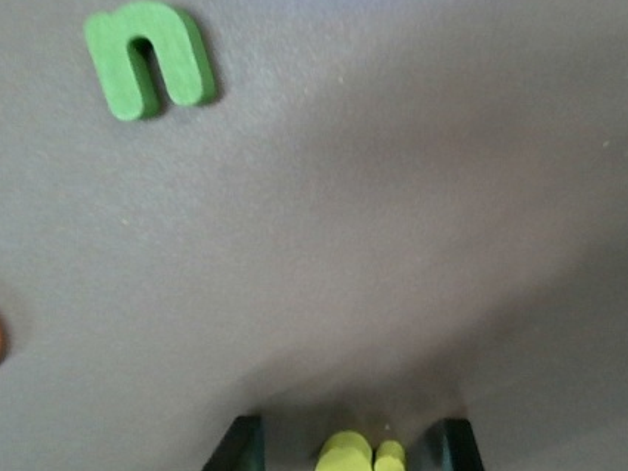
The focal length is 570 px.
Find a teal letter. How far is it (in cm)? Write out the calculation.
Pixel: (113, 33)
Opposite edges: (97, 73), (201, 43)
Size in the image = sqrt((201 - 97)^2 + (73 - 43)^2) = 108 px
Real size ≈ 2.5 cm
Depth = focal length * real size / size in the image = 570 * 2.5 / 108 = 13.2 cm
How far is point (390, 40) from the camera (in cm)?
13.4
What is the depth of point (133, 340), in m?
0.155
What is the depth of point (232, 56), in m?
0.137
